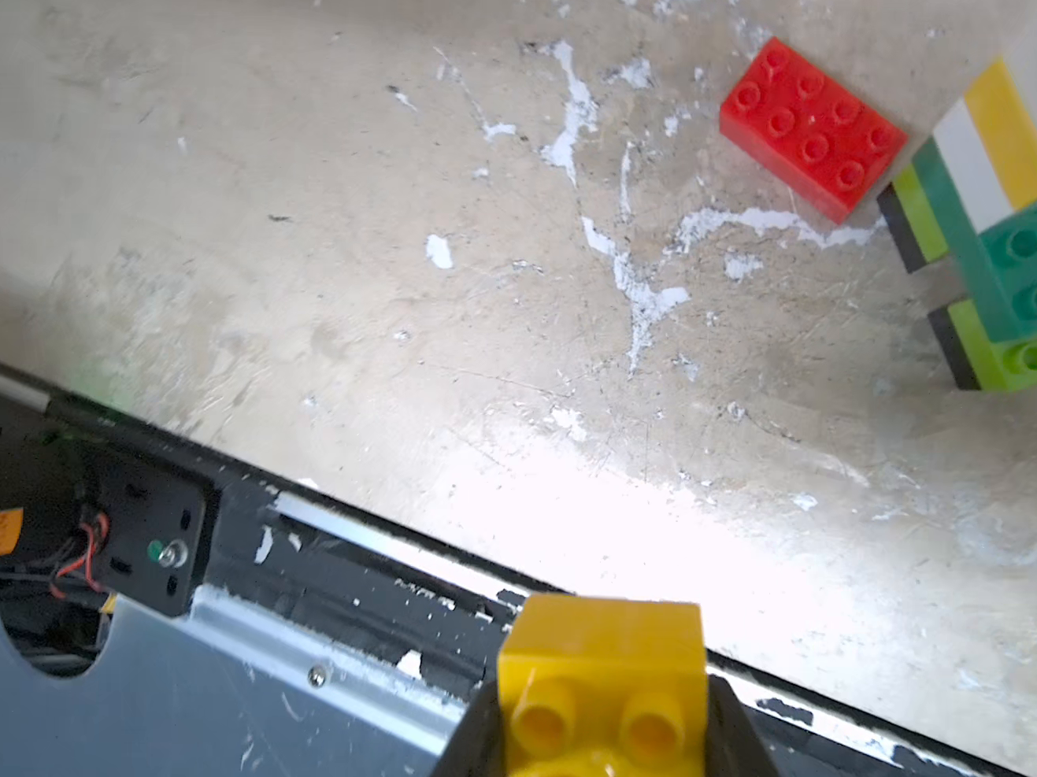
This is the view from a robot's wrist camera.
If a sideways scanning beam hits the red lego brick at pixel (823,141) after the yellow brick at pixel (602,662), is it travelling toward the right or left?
right
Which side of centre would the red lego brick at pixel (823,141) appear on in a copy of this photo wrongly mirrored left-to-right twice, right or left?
right
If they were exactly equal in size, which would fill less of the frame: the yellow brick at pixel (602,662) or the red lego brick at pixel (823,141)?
the red lego brick
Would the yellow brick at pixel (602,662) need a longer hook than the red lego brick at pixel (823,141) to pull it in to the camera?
no
